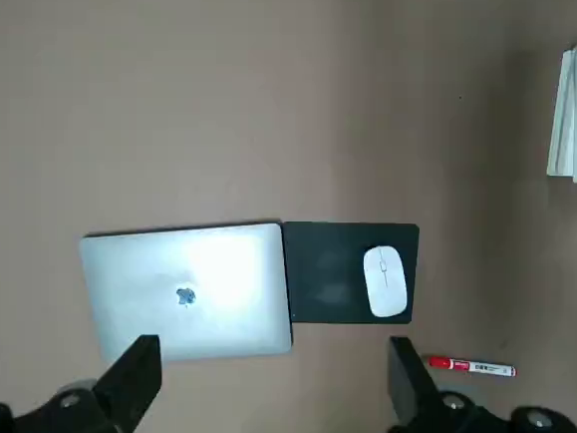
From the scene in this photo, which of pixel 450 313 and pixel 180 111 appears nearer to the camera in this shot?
pixel 180 111

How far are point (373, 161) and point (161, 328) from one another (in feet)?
1.36

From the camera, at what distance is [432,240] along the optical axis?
58.4 centimetres

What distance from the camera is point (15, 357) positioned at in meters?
0.64

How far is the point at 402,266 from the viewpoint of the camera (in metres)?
0.57

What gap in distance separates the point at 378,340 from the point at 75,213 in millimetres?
510

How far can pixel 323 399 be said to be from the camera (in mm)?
641

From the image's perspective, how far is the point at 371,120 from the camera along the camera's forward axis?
21.71 inches

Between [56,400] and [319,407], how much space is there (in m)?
0.62

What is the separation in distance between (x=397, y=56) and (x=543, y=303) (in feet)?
1.47

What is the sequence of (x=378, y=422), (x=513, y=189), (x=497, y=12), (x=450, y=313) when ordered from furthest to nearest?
(x=378, y=422), (x=450, y=313), (x=513, y=189), (x=497, y=12)

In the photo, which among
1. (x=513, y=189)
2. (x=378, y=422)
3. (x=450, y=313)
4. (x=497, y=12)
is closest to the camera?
(x=497, y=12)

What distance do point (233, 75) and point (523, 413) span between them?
0.53 meters

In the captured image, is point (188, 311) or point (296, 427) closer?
point (188, 311)

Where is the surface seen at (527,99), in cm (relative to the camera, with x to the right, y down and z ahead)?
(34.3, -16.8, 54.1)

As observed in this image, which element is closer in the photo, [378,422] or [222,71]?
[222,71]

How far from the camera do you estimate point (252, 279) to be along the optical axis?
1.932 feet

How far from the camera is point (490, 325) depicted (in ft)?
2.00

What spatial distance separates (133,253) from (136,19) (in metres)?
0.33

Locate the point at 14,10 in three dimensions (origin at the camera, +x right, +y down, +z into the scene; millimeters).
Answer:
(-374, -281, 532)

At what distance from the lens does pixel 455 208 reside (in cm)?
57.4

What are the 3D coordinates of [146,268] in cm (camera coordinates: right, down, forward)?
(-21.4, 7.9, 59.0)

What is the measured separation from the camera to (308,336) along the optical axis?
61.9 cm
